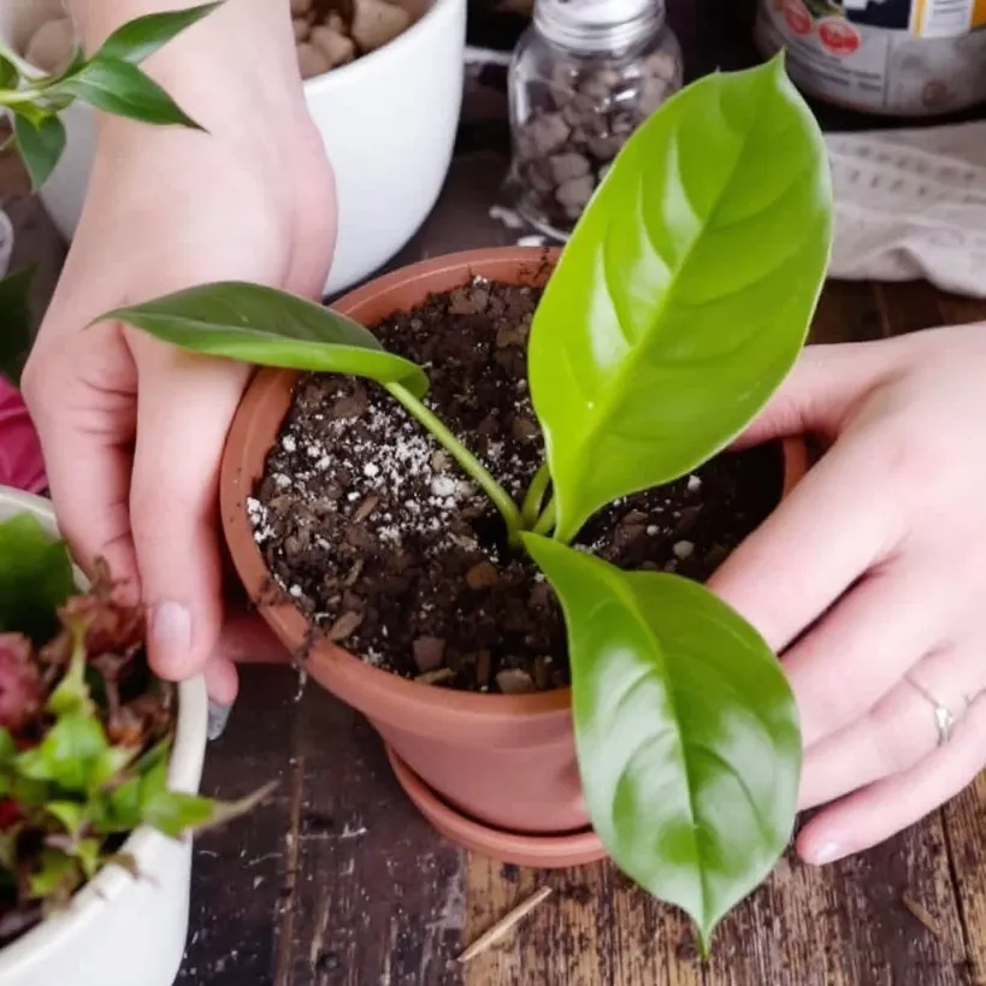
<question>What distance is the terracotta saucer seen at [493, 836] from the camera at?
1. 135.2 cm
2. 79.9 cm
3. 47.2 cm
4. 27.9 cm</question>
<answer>3</answer>
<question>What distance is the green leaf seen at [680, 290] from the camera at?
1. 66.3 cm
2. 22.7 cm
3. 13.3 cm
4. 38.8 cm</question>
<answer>4</answer>
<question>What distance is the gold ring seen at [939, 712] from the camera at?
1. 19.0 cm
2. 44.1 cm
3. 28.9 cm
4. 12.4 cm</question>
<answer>2</answer>
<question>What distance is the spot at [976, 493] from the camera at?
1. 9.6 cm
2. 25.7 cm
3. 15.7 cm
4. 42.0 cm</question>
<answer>4</answer>
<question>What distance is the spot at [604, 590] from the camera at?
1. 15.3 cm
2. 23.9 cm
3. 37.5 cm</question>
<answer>3</answer>
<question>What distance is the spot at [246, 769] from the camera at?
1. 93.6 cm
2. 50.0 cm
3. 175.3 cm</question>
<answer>2</answer>
